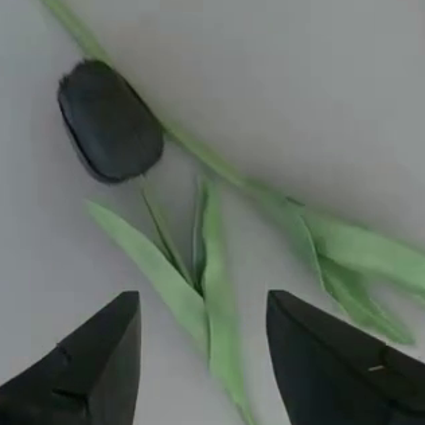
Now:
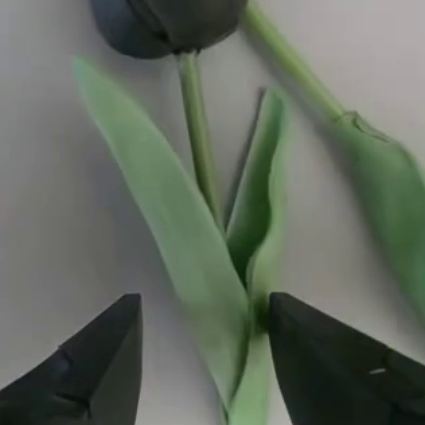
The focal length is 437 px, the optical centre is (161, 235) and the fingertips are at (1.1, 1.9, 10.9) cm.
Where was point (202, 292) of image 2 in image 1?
[181, 305]
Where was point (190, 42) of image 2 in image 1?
[143, 169]
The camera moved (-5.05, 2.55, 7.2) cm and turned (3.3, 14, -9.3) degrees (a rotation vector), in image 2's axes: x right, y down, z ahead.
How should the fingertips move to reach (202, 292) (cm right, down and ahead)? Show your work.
Same point in image 1: (181, 305)
Lens distortion: small
Corrected for the turn = (181, 305) rotated by (-3.3, -14, 9.3) degrees = (59, 326)
Parallax in x = 59 - 202 = -143 px
Pixels from centre = 59 - 161 = -102 px
Depth = (focal length · move right - pixels from centre · move ahead) / parallax = (437 · (-5.05) - (-102) · 7.2) / (-143) = (-2206.85 - (-734.4)) / (-143) = -1472.45 / (-143) = 10.3 cm
Right of the camera = (x - centre x) · depth / focal length = (202 - 161) · 10.3 / 437 = 1.0 cm
Down from the camera = (y - centre y) · depth / focal length = (292 - 235) · 10.3 / 437 = 1.3 cm
From the fingertips = (right, down, depth) - fingertips = (1.0, 1.3, 10.3) - (1.1, 1.9, 10.9) = (-0.1, -0.6, -0.6) cm
Would the fingertips close on that exact spot? yes
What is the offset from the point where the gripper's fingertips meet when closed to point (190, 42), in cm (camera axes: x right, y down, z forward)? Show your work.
Same point in image 1: (143, 169)
Lens distortion: small
Corrected for the turn = (143, 169) rotated by (-3.3, -14, 9.3) degrees = (43, 182)
Parallax in x = 43 - 190 = -147 px
Pixels from centre = 43 - 161 = -118 px
Depth = (focal length · move right - pixels from centre · move ahead) / parallax = (437 · (-5.05) - (-118) · 7.2) / (-147) = (-2206.85 - (-849.6)) / (-147) = -1357.25 / (-147) = 9.2 cm
Right of the camera = (x - centre x) · depth / focal length = (190 - 161) · 9.2 / 437 = 0.6 cm
Down from the camera = (y - centre y) · depth / focal length = (42 - 235) · 9.2 / 437 = -4.1 cm
From the fingertips = (right, down, depth) - fingertips = (0.6, -4.1, 9.2) - (1.1, 1.9, 10.9) = (-0.5, -6.0, -1.7) cm
Would the fingertips close on that exact spot? no
